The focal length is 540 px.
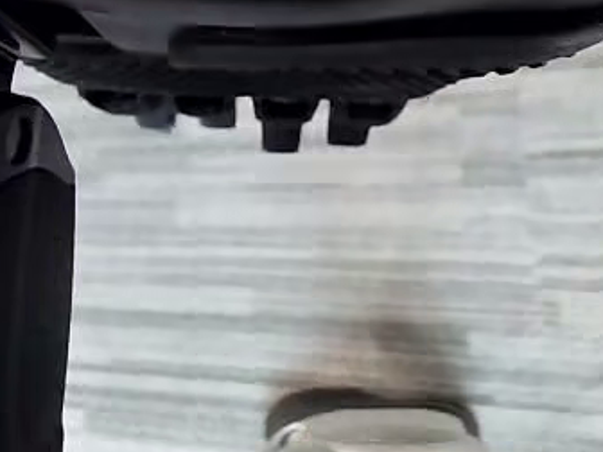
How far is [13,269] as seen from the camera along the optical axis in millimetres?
58

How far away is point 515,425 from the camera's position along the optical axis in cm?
61.9

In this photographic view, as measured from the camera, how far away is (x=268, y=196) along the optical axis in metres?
0.641

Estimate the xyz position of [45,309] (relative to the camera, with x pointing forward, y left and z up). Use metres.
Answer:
(0.066, 0.032, -0.011)

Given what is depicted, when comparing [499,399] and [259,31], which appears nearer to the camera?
[259,31]

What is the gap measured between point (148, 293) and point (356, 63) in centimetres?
63.2

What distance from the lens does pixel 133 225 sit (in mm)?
659

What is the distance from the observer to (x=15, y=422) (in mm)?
64

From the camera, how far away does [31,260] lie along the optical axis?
6.1cm

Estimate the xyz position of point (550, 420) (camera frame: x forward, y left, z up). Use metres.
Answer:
(0.619, -0.242, -0.190)

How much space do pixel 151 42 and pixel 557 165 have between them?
0.624 metres

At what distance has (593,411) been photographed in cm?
61.5

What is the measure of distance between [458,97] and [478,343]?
262mm

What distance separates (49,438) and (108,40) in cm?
5.6

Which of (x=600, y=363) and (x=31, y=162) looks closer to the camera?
(x=31, y=162)

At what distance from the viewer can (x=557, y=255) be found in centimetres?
62.1

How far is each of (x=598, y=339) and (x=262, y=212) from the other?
1.183ft

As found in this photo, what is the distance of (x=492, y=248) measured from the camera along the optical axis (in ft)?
2.056

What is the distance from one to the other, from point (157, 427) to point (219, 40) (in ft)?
2.222

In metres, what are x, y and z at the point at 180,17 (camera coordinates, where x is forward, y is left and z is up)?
(0.052, 0.012, 0.021)

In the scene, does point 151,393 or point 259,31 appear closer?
point 259,31
